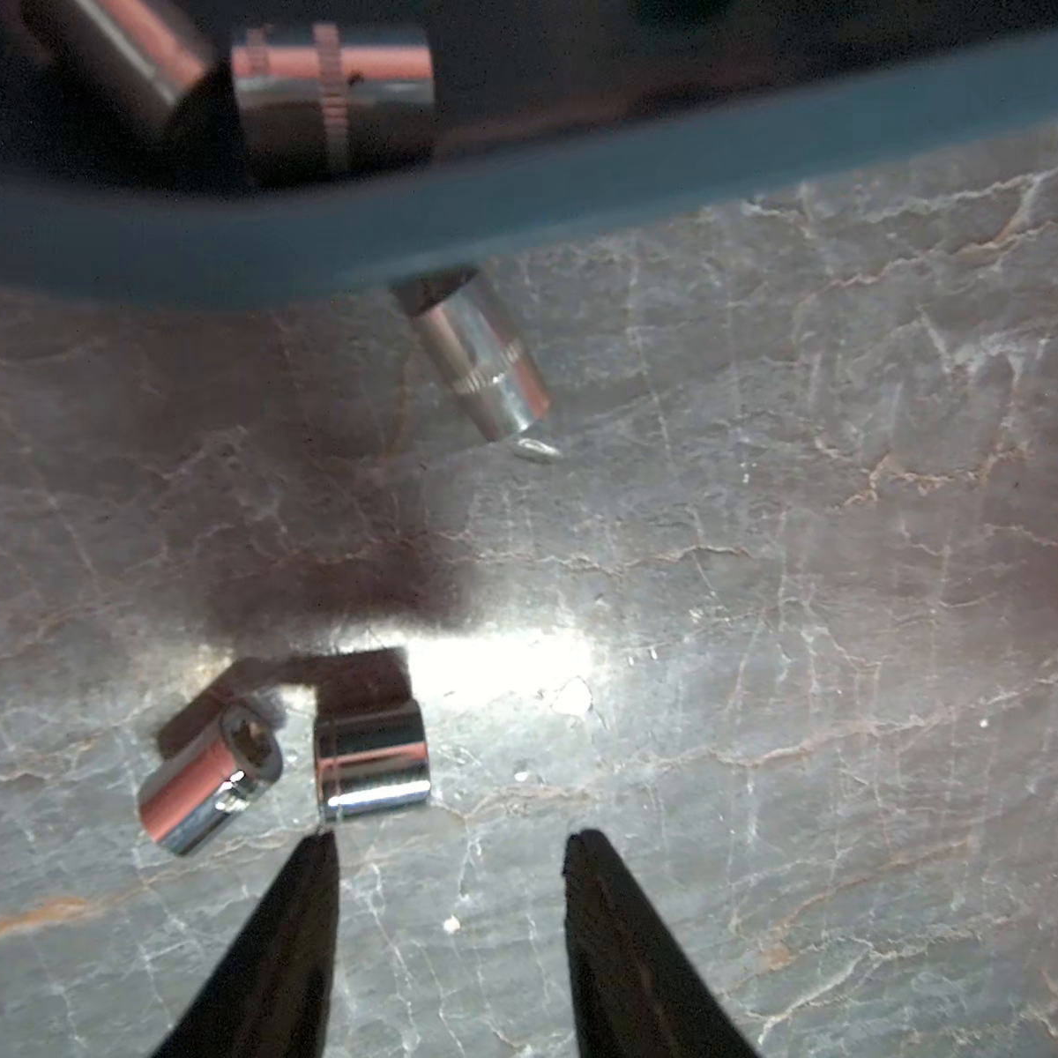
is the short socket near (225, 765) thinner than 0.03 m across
yes
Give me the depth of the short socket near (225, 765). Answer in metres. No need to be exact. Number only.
0.11
